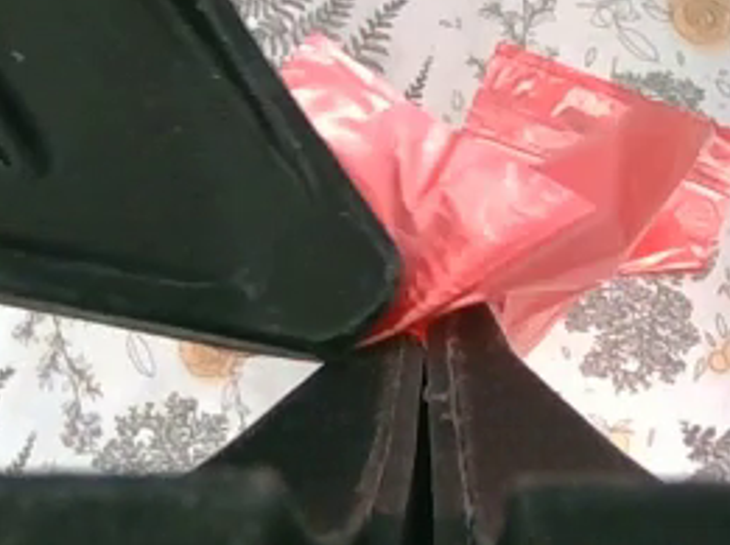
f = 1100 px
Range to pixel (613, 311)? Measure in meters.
It's roughly 0.446 m from the lens.
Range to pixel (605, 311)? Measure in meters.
It's roughly 0.447 m from the lens.
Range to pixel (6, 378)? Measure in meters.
It's roughly 0.484 m from the lens.
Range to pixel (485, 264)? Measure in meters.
It's roughly 0.133 m from the lens.
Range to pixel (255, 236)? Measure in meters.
It's roughly 0.103 m from the lens.
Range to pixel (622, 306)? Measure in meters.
It's roughly 0.446 m from the lens.
